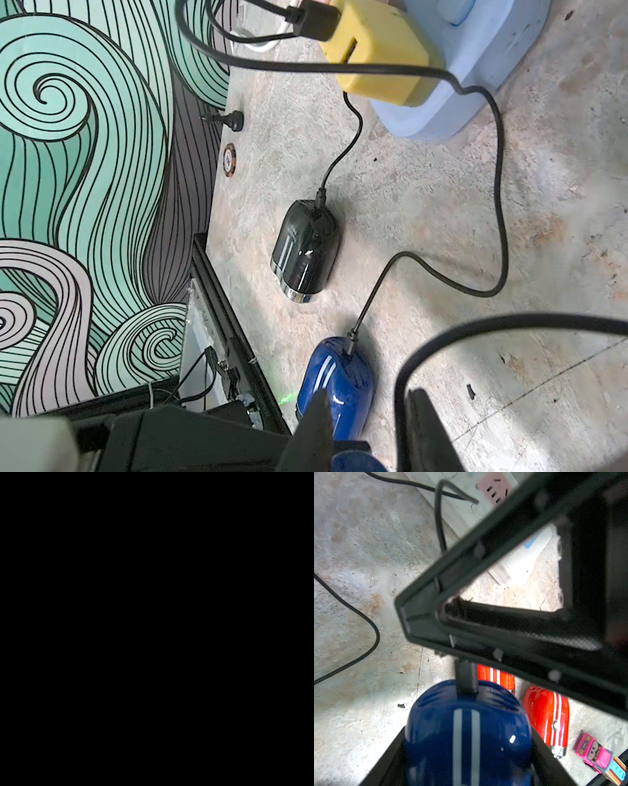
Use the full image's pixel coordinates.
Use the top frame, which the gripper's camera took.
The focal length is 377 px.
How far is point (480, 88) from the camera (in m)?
0.172
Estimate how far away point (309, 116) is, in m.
0.320
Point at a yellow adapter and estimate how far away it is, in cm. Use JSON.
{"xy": [375, 49], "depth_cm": 15.0}
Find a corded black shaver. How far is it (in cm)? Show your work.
Pixel: (305, 253)
Opposite edges: (291, 299), (326, 189)
Apparent size = sqrt((326 - 291)^2 + (299 - 189)^2) = 115 px
Physical size ≈ 8.3 cm
Depth = focal length * physical size / apparent size = 377 * 8.3 / 115 = 27.2 cm
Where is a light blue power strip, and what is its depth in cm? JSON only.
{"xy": [459, 9], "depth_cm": 16.2}
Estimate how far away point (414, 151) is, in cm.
22.2
